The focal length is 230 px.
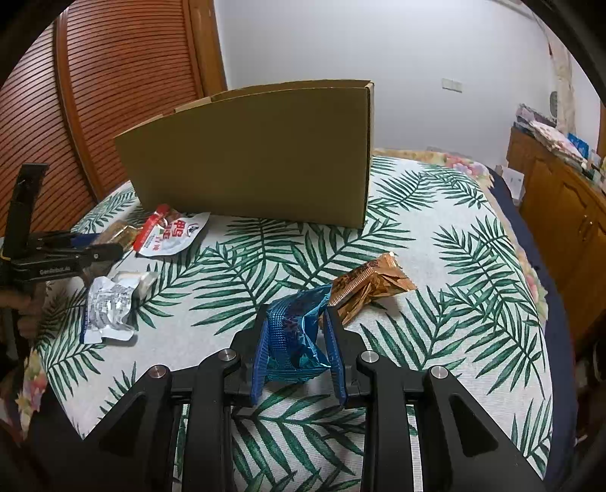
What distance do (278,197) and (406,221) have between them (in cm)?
12.6

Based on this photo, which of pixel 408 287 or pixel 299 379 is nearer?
pixel 299 379

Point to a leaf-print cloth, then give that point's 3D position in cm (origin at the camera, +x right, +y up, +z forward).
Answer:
(454,265), at (13.0, -1.2, 16.0)

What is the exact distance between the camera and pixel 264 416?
10.1cm

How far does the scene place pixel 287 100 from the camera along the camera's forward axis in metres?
0.140

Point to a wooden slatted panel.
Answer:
(113, 94)

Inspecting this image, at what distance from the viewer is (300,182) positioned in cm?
18.8

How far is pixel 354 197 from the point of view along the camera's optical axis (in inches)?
7.24

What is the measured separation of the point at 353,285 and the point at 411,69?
1925 mm

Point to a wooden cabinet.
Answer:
[560, 204]

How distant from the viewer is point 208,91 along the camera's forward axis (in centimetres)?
97.1

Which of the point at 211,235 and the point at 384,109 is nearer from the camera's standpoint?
the point at 211,235

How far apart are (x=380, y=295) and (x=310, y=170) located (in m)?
0.108

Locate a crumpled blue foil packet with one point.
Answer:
(295,333)

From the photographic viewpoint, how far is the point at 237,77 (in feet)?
5.458

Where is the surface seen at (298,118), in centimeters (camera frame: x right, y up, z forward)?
(0.1, 9.5, 14.9)

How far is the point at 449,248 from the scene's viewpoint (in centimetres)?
17.6

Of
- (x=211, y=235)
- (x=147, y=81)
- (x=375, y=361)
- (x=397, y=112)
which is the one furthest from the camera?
(x=397, y=112)

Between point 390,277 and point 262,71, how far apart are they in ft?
7.134

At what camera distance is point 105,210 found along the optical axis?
32.9cm

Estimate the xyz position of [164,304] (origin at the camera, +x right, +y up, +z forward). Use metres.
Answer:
(-0.106, -0.043, 0.162)

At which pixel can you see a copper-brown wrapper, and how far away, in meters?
(371, 284), 0.136 meters
